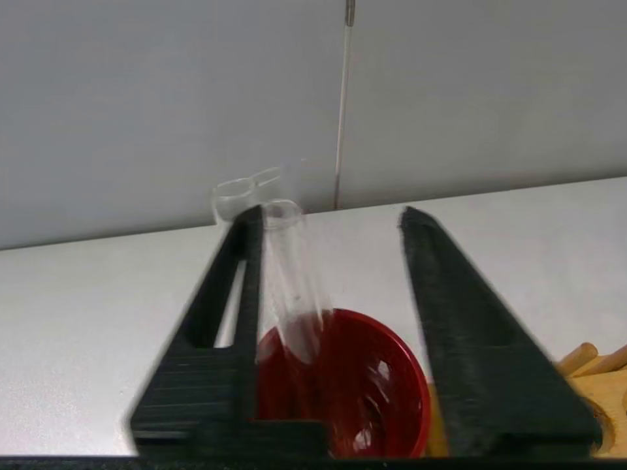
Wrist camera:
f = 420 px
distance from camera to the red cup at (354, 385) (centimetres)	21.9
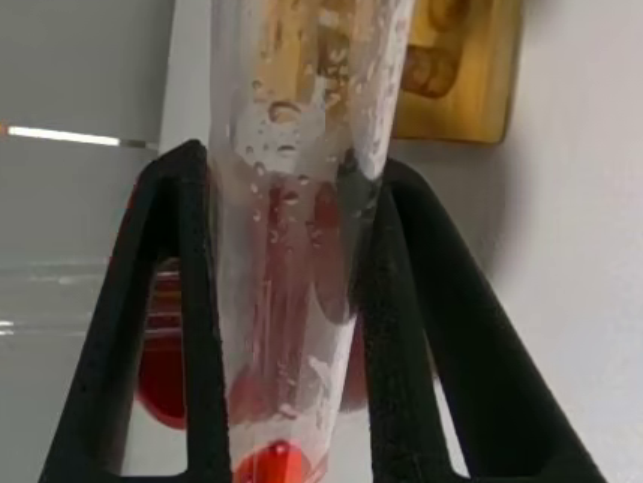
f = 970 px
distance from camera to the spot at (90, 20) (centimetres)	45.8
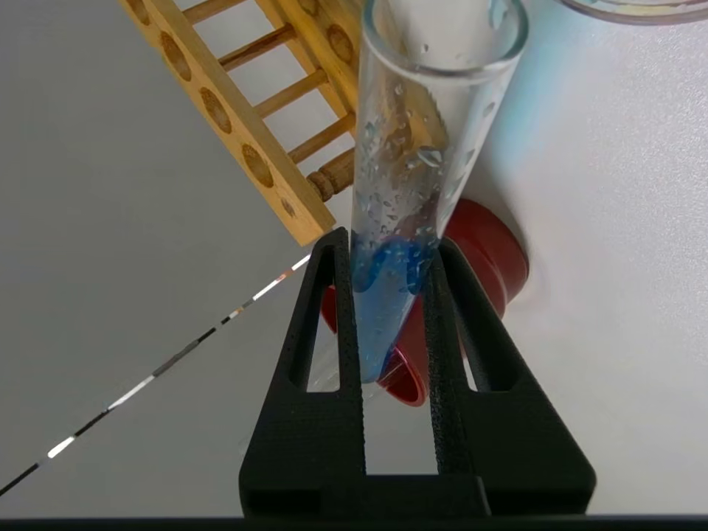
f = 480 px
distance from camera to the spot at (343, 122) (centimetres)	26.2
